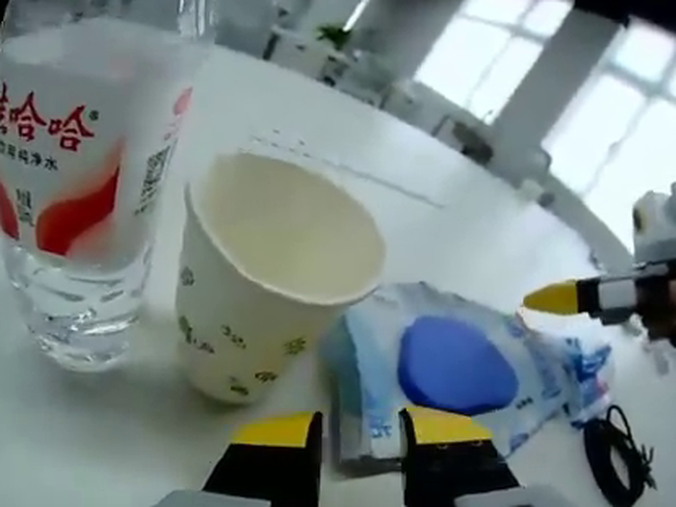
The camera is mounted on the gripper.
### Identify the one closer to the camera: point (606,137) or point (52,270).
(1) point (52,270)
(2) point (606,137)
1

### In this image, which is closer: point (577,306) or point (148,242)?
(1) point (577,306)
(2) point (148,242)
2

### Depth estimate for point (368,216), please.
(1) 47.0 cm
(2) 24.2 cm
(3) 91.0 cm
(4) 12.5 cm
4

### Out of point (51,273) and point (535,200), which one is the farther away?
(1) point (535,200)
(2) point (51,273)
1

